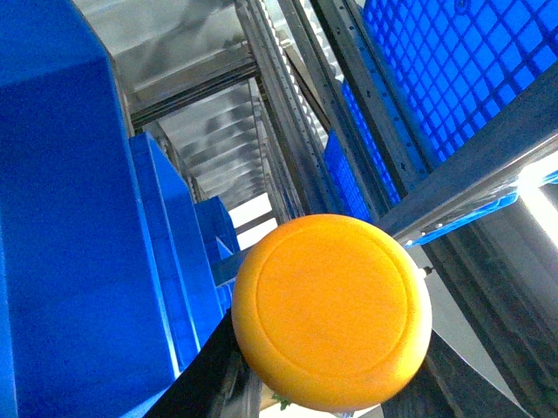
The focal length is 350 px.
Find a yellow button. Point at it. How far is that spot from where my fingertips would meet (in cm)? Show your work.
Where the fingertips would meet: pixel (309, 286), depth ≈ 10.2 cm
Yellow button: pixel (332, 313), depth ≈ 6.5 cm
Ahead = object depth - fingertip depth = 6.5 - 10.2 = -3.7 cm
Right of the fingertips ≈ 0.1 cm
Down from the fingertips ≈ -0.3 cm
Distance = √(ahead² + right² + down²) = √((-3.7)² + 0.1² + (-0.3)²) = 3.7 cm
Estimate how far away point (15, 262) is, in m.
0.41
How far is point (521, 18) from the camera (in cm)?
24.7
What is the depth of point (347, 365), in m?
0.06
